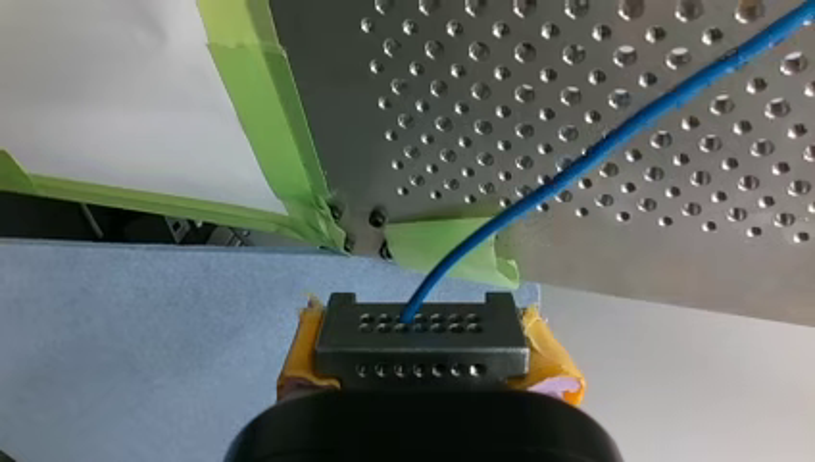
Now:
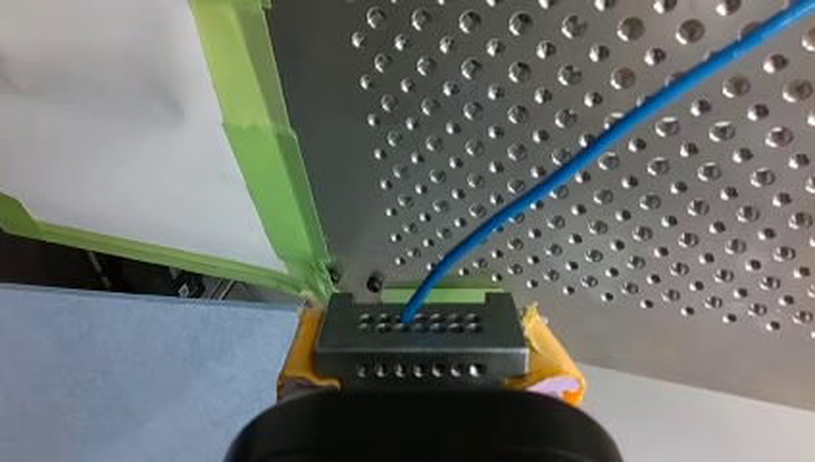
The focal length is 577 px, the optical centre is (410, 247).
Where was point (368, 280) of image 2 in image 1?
[370, 214]
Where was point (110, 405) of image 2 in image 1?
[116, 361]
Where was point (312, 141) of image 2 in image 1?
[303, 58]
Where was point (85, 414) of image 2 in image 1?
[91, 372]
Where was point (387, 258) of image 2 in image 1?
[389, 189]
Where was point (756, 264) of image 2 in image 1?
[784, 167]
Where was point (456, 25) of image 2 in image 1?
out of view
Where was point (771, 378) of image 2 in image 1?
[798, 296]
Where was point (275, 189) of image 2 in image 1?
[268, 118]
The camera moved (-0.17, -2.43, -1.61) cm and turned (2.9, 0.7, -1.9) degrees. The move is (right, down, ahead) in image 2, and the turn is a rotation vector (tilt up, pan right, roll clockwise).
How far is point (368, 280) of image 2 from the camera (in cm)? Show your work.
In image 1: (370, 214)
Lens distortion: small
With the camera's turn undone = (370, 214) rotated by (-2.9, -0.7, 1.9) degrees = (364, 242)
Disparity in y = 242 − 280 = -38 px
Pixels from centre = 242 − 247 = -5 px
Depth = (focal length × move down − pixels from centre × move ahead) ÷ disparity = (577 × (-2.43) − (-5) × (-1.61)) ÷ (-38) = (-1402.11 − 8.05) ÷ (-38) = -1410.16 ÷ (-38) = 37.1 cm
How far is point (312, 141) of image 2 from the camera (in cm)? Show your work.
In image 1: (303, 58)
Lens distortion: small
With the camera's turn undone = (303, 58) rotated by (-2.9, -0.7, 1.9) degrees = (303, 86)
Disparity in y = 86 − 141 = -55 px
Pixels from centre = 86 − 247 = -161 px
Depth = (focal length × move down − pixels from centre × move ahead) ÷ disparity = (577 × (-2.43) − (-161) × (-1.61)) ÷ (-55) = (-1402.11 − 259.21) ÷ (-55) = -1661.32 ÷ (-55) = 30.2 cm
